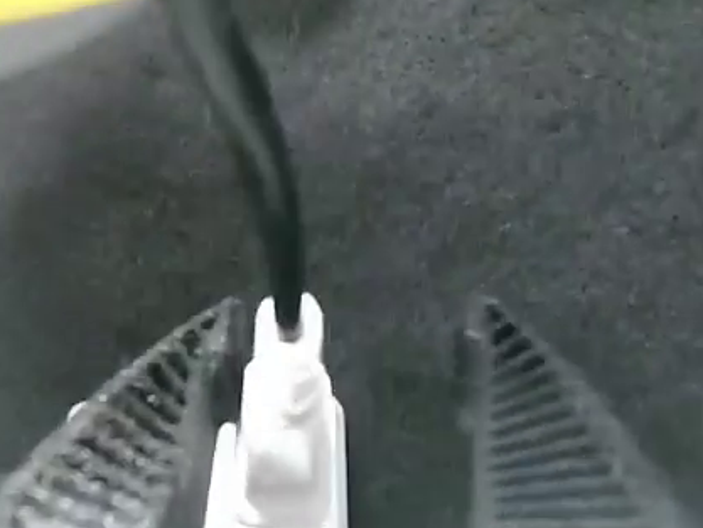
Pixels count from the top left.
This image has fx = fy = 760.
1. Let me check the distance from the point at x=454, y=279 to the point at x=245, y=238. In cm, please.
Best guess: 4.5 cm.
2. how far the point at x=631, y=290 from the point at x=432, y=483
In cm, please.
About 5.3 cm apart.
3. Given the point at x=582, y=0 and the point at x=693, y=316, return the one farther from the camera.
It's the point at x=582, y=0.
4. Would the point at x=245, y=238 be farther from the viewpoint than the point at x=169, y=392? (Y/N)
Y
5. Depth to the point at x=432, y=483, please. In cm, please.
14.3 cm.
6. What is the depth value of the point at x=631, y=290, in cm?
The camera is 15.0 cm from the point at x=631, y=290.
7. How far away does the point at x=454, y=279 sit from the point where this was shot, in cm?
15.5 cm or so.
